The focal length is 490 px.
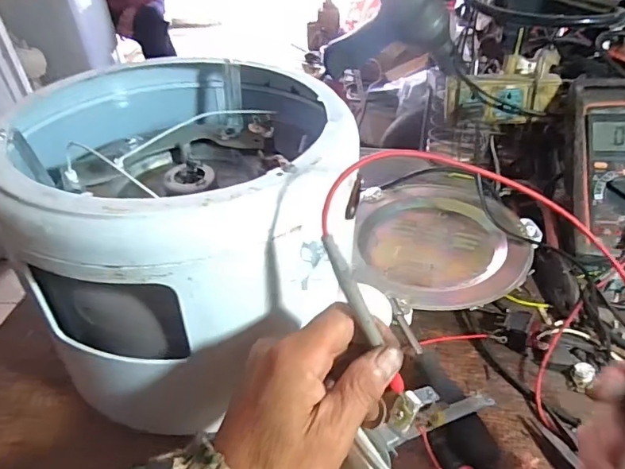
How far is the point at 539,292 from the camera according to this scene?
0.499m

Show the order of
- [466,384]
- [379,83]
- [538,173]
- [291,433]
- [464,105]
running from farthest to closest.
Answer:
[379,83], [538,173], [464,105], [466,384], [291,433]

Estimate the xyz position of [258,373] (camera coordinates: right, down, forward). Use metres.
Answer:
(-0.029, 0.075, 0.266)

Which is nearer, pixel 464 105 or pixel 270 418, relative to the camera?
pixel 270 418

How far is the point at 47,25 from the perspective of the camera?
84.68 inches

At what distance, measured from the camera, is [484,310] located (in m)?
0.478

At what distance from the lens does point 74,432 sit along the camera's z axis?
0.397 meters

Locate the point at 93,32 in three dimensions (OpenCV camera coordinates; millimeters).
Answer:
(-1008, -928, 2317)

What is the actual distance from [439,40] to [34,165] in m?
0.461

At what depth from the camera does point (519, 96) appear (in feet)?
1.893

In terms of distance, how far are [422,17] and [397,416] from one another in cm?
46.1

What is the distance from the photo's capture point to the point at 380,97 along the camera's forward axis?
210.8 centimetres

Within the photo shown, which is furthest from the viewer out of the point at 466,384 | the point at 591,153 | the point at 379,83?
the point at 379,83

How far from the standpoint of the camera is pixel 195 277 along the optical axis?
11.23 inches

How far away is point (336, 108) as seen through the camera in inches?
14.16

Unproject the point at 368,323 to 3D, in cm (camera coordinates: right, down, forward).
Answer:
(3.2, 5.0, 27.7)

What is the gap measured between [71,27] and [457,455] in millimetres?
2400

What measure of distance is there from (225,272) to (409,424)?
15.2 centimetres

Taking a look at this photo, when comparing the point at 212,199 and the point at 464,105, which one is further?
the point at 464,105

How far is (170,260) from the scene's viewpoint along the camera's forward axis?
0.274 meters

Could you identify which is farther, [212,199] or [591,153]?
[591,153]

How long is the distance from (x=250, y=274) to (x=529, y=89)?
447 millimetres

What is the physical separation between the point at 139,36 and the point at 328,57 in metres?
2.258
